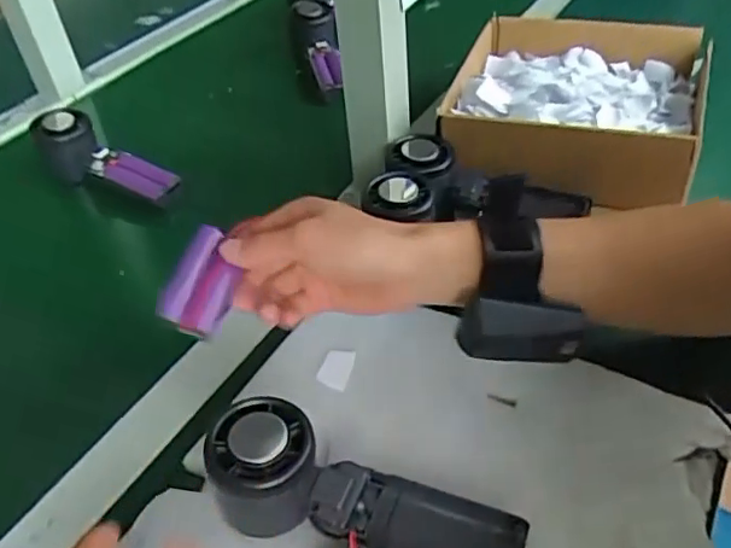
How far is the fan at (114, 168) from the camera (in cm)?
64.6
